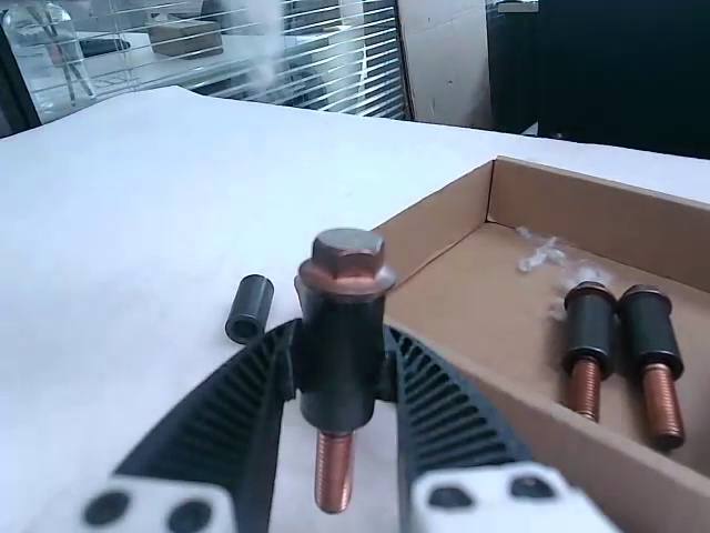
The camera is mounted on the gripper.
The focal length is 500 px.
The spot at (x=409, y=372) or the spot at (x=105, y=504), which one's closer? Tell me briefly.
Looks like the spot at (x=105, y=504).
Depth estimate for the spot at (x=566, y=207), please. Tell me briefly.
Maybe 0.27 m.
Identify the one closer to the camera: the spot at (x=571, y=495) or the spot at (x=488, y=29). Tell me briefly.
Looks like the spot at (x=571, y=495).
Need depth of the spot at (x=646, y=84) from the camera. Tell me briefly.
Roughly 0.64 m.
How far is the spot at (x=643, y=142) from me, looking through this camera? Tell me briefly.
Maybe 0.68 m.
Estimate the real-world distance between the spot at (x=646, y=84) and the spot at (x=409, y=372). Tell me briefly.
My estimate is 0.69 m.
